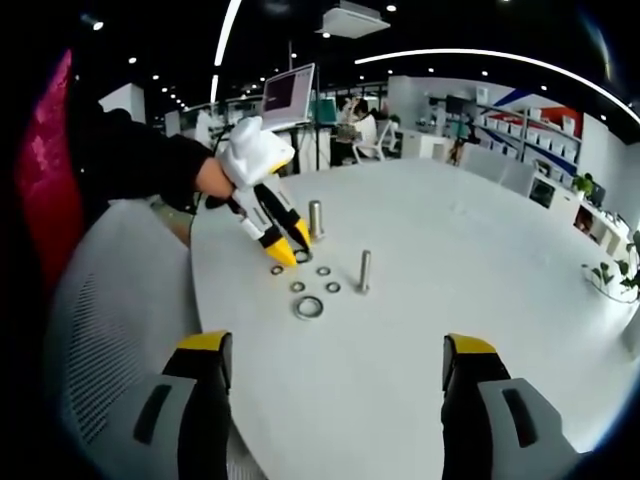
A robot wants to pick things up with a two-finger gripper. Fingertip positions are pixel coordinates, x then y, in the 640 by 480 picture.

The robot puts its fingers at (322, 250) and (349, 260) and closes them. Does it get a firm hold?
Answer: No

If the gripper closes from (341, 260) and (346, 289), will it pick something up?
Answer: No

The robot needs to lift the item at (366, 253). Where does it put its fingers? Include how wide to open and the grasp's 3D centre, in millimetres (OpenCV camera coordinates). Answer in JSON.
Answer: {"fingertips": [[349, 266], [379, 279]], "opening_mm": 41, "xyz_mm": [41, 34, 246]}

